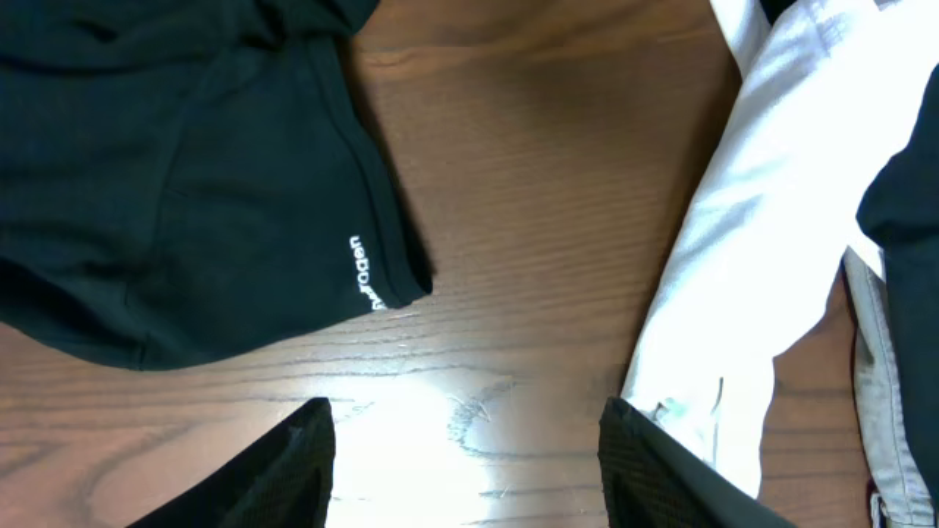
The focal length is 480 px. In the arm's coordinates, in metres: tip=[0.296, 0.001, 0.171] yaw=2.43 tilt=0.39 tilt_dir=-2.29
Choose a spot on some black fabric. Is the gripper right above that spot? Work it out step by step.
Black fabric: at (898, 213)
Where the gripper would land: (464, 309)
Error right in the image ≈ 0.221 m
Error up in the image ≈ 0.056 m
Image right, in the arm's axes = (cos(yaw), sin(yaw)) = (cos(2.43), sin(2.43)) = (-0.757, 0.653)
Image up, in the arm's axes = (-sin(yaw), cos(yaw)) = (-0.653, -0.757)
Move = error right · image right + error up · image up = 0.221 · (-0.757, 0.653) + 0.056 · (-0.653, -0.757) = (-0.204, 0.102) m
Target = tip + move = (0.296, 0.001) + (-0.204, 0.102) = (0.092, 0.103) m
Length of the move = √((-0.204)² + 0.102²) = 0.228 m
Lined up (within 0.02 m)? 0.228 ≥ 0.02, so no
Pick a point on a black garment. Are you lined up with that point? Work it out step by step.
Black garment: at (207, 236)
Where the gripper would land: (464, 309)
Error right in the image ≈ -0.146 m
Error up in the image ≈ 0.041 m
Image right, in the arm's axes = (cos(yaw), sin(yaw)) = (cos(2.43), sin(2.43)) = (-0.757, 0.653)
Image up, in the arm's axes = (-sin(yaw), cos(yaw)) = (-0.653, -0.757)
Move = error right · image right + error up · image up = -0.146 · (-0.757, 0.653) + 0.041 · (-0.653, -0.757) = (0.084, -0.126) m
Target = tip + move = (0.296, 0.001) + (0.084, -0.126) = (0.380, -0.125) m
Length of the move = √(0.084² + (-0.126)²) = 0.151 m
Lined up (within 0.02 m)? 0.151 ≥ 0.02, so no
